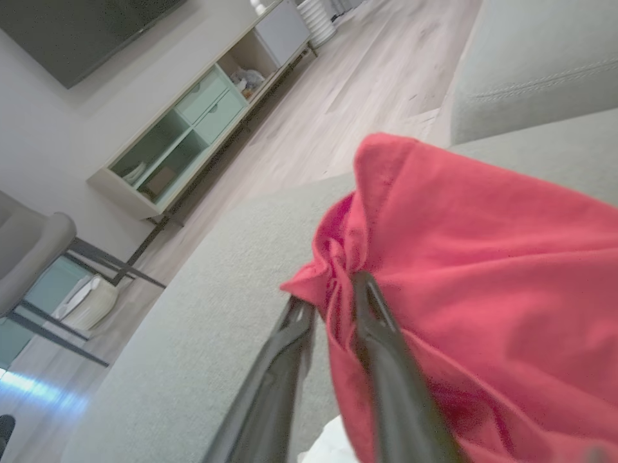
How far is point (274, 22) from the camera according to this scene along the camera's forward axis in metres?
2.496

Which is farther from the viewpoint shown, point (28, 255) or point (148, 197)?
point (148, 197)

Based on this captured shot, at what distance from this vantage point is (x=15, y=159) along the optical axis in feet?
5.580

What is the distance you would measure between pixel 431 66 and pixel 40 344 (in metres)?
2.815

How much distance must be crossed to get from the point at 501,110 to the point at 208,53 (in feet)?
8.453

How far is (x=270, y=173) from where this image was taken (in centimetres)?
166.5

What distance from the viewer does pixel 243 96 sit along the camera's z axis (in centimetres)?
226.6

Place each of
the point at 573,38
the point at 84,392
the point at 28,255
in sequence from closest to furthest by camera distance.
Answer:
the point at 573,38 < the point at 28,255 < the point at 84,392

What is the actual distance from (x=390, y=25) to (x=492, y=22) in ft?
6.480

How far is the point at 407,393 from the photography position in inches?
2.28

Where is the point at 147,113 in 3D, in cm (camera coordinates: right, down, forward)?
(-103.0, -75.1, 215.0)

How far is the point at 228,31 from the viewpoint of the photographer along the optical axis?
2600mm

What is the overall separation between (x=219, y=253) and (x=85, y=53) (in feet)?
6.764

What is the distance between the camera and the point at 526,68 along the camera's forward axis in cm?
35.8

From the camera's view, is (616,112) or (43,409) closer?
(616,112)

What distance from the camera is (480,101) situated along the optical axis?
0.398 meters

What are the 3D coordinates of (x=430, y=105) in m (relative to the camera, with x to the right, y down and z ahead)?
(0.432, -0.445, 1.127)

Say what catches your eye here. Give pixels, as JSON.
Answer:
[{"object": "garment", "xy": [498, 258]}]
